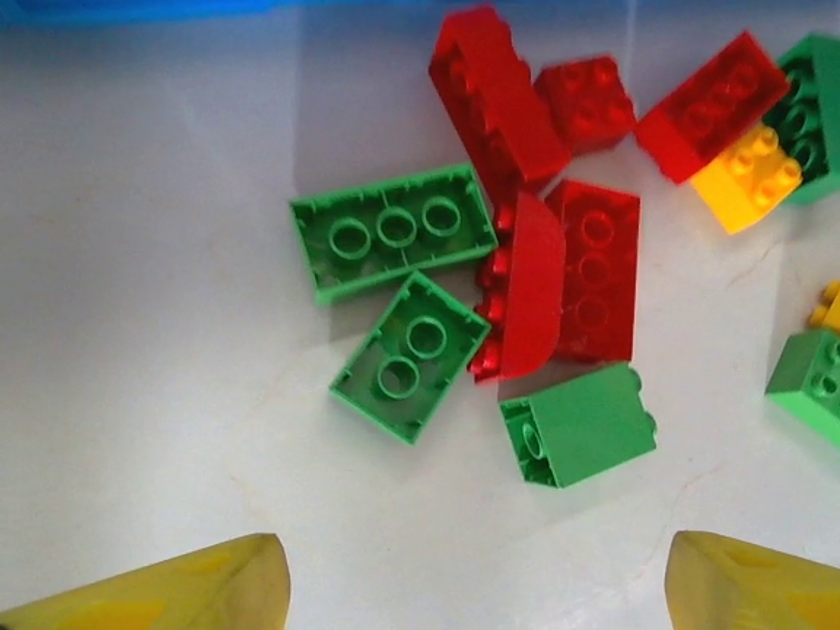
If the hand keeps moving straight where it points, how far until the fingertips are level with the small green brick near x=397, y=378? 9.6 cm ahead.
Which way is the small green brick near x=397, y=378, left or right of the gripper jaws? That's left.
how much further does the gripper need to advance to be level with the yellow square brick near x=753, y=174 17.4 cm or so.
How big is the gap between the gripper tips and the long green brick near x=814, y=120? 24.8 cm from the fingertips.
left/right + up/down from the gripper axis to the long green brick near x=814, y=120 The gripper should go 14.6 cm right and 5.5 cm up.
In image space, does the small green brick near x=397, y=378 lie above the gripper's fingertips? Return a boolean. True.
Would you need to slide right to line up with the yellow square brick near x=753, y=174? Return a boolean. true
